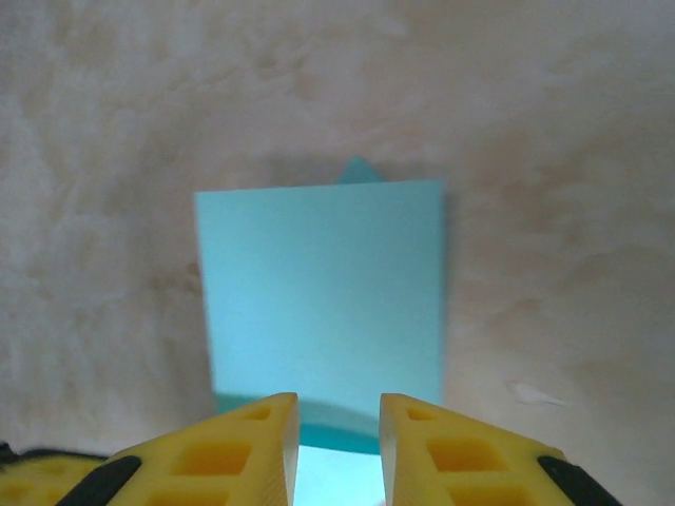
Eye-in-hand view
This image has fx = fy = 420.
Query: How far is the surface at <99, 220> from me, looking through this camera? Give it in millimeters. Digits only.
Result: 291
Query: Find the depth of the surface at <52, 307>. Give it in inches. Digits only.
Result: 12.9
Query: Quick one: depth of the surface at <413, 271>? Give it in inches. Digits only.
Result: 6.0
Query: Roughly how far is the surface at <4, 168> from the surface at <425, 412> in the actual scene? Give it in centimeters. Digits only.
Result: 47.8
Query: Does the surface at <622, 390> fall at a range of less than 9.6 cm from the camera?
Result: No
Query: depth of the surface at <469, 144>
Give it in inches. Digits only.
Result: 5.9
